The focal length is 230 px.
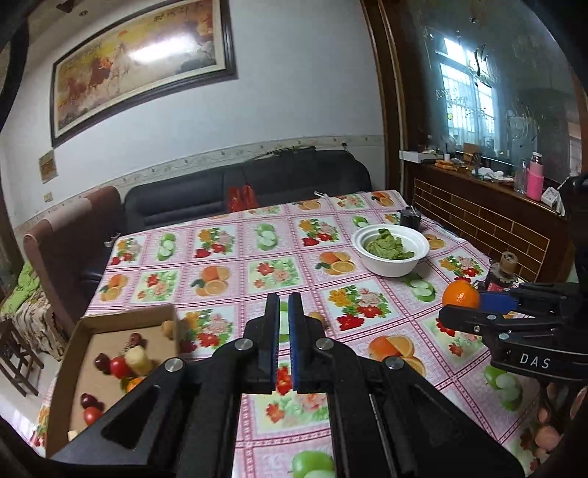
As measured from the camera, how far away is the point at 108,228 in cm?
132.4

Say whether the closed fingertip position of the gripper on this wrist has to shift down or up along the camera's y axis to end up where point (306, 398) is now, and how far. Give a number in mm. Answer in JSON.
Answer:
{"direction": "down", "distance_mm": 139}

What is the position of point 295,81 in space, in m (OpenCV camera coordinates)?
(0.099, -1.231, 1.431)

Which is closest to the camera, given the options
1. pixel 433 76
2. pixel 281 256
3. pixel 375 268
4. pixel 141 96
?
pixel 375 268

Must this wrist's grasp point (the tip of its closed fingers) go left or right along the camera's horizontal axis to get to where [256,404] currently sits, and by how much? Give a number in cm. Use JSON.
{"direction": "left", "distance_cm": 2.8}

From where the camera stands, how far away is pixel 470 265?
1.138 ft

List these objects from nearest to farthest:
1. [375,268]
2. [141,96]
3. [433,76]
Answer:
[375,268] < [433,76] < [141,96]

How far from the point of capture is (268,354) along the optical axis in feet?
0.242

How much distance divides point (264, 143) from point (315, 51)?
0.918 metres

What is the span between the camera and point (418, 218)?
1.562 ft

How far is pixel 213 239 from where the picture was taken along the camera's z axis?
515 millimetres

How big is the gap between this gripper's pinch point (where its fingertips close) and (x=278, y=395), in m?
0.162

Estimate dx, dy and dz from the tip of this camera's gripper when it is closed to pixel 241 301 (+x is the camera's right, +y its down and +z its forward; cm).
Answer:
(-6.9, 6.7, 23.9)

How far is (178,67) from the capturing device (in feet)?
4.013

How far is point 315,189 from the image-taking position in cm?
152.3

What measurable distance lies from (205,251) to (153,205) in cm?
120.7

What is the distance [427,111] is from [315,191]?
1.019 metres

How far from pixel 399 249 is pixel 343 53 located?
186.2 centimetres

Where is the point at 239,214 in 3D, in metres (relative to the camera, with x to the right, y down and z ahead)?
(-0.112, -0.070, 0.580)

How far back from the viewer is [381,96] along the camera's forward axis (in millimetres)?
1353

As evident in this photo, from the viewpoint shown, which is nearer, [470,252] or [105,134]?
[470,252]

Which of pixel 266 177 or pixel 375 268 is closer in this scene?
pixel 375 268

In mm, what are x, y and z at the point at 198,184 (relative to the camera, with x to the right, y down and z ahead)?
(-570, -385, 1438)

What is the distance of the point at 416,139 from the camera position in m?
1.222

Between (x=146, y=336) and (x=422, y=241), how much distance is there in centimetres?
51.4

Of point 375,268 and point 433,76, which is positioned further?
point 433,76

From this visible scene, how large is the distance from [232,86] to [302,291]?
5.425ft
